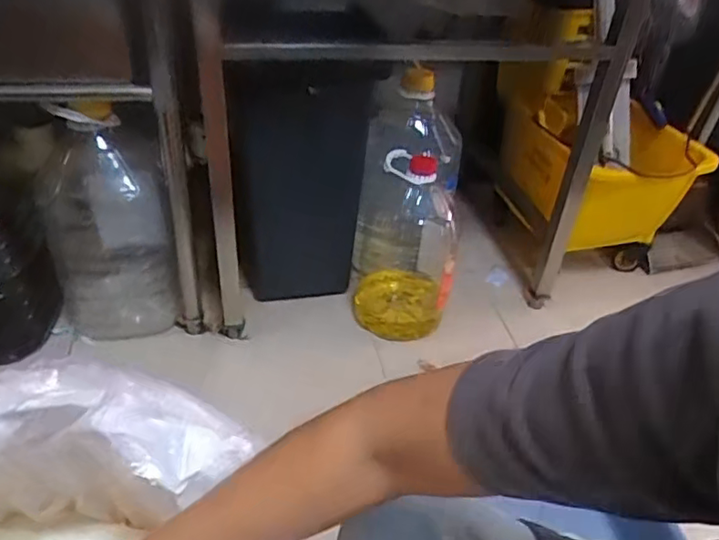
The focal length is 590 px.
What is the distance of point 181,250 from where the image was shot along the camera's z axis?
1.174m

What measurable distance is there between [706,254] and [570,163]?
0.716 metres

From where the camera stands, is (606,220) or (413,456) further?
(606,220)

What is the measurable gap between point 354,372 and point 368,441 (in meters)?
0.908

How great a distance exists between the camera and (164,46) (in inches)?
36.53

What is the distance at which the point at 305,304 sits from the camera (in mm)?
1319

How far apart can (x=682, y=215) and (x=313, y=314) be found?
1078 millimetres

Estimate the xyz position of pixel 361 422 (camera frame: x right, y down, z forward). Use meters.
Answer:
(0.001, 0.090, 0.351)

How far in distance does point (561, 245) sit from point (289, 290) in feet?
2.169

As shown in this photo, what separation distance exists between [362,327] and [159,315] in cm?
42.3

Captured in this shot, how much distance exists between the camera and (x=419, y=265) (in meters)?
1.337

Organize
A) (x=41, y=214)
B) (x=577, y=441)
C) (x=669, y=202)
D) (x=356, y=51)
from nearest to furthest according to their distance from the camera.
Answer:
(x=577, y=441) → (x=356, y=51) → (x=41, y=214) → (x=669, y=202)

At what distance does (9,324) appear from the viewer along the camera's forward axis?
1.119 metres

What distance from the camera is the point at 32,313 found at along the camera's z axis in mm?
1141

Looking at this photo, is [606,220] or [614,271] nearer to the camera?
[606,220]

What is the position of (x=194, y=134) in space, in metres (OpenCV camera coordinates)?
(-0.334, -0.274, 1.204)

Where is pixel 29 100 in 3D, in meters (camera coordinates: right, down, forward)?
(-0.524, -0.269, 0.946)

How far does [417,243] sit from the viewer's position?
1296mm

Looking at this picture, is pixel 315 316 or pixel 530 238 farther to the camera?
pixel 530 238

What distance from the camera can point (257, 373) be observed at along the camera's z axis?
48.54 inches

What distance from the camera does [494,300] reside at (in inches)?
55.92

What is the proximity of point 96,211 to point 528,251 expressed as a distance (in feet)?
3.360

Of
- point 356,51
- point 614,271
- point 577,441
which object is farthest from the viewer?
point 614,271
